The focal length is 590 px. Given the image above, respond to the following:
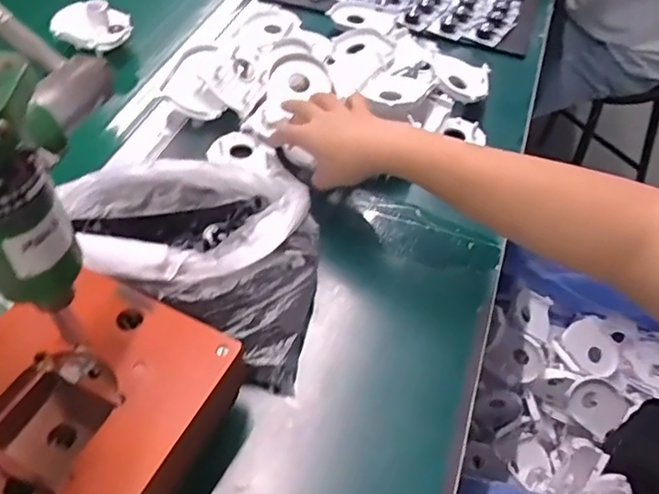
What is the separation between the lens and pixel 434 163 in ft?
1.496

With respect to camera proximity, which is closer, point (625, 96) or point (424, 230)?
point (424, 230)

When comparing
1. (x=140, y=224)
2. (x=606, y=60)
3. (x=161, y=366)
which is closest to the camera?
(x=161, y=366)

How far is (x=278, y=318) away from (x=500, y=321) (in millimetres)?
406

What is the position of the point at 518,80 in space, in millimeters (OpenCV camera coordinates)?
(225, -197, 697)

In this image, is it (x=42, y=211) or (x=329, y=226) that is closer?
(x=42, y=211)

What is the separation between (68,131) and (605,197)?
1.101ft

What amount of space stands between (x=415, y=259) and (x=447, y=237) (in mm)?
38

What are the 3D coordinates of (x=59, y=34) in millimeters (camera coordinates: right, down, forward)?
(-308, -242, 668)

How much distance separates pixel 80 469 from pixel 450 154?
0.327 metres

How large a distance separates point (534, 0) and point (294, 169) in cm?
46.9

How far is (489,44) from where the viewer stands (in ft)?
2.413

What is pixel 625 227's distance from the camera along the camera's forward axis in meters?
0.396

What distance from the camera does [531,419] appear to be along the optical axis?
76.5cm

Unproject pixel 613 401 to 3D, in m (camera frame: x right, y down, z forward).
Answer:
(0.360, 0.196, 0.743)

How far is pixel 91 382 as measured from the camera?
371 millimetres

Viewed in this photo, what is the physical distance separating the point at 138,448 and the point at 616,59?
3.393 ft

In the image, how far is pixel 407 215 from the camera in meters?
0.550

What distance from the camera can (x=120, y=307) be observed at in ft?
1.285

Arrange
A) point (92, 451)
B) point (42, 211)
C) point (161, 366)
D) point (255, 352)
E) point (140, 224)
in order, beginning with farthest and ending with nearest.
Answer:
1. point (140, 224)
2. point (255, 352)
3. point (161, 366)
4. point (92, 451)
5. point (42, 211)

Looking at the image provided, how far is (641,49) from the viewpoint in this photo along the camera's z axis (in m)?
1.013

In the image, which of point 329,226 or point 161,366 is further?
point 329,226

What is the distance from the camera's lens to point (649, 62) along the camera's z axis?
40.76 inches
